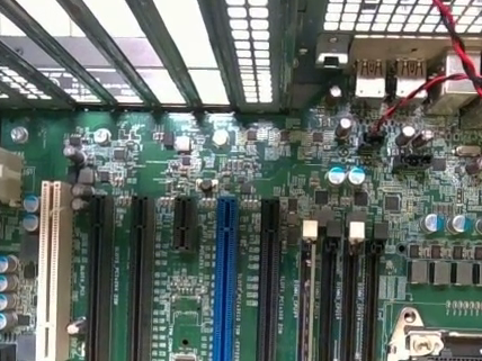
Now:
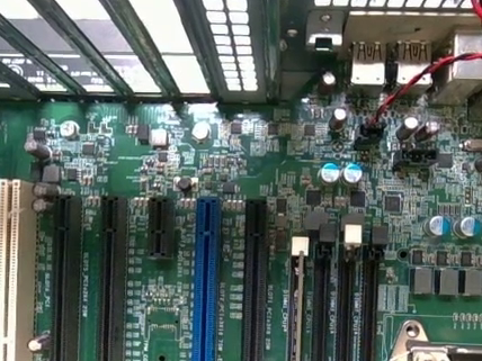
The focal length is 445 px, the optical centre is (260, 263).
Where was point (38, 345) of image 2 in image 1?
[76, 329]
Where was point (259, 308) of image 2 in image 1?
[273, 296]
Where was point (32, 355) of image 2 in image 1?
[69, 339]
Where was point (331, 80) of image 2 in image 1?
[338, 93]
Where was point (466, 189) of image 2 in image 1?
[458, 190]
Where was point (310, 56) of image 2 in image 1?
[319, 72]
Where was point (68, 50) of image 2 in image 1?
[104, 64]
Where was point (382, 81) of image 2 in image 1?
[383, 94]
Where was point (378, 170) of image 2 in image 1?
[380, 173]
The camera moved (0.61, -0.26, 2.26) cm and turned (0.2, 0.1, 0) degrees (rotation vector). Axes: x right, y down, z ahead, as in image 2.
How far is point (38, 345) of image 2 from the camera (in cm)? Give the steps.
Same point in image 1: (76, 329)
Lens distortion: small
With the camera's turn undone = (76, 329) rotated by (-0.2, -0.1, 0) degrees = (75, 331)
Shift in x = 75 − 38 = 37 px
Pixels from centre = 75 − 260 = -185 px
Depth = (focal length × move right − pixels from centre × move ahead) ÷ shift = (445 × 0.61 − (-185) × 2.26) ÷ 37 = (271.45 − (-418.1)) ÷ 37 = 689.55 ÷ 37 = 18.6 cm
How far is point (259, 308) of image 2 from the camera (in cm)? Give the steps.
Same point in image 1: (273, 296)
Lens distortion: small
With the camera's turn undone = (273, 296) rotated by (-0.2, -0.1, 0) degrees = (272, 298)
Shift in x = 272 − 259 = 13 px
Pixels from centre = 272 − 260 = 12 px
Depth = (focal length × move right − pixels from centre × move ahead) ÷ shift = (445 × 0.61 − 12 × 2.26) ÷ 13 = (271.45 − 27.12) ÷ 13 = 244.33 ÷ 13 = 18.8 cm
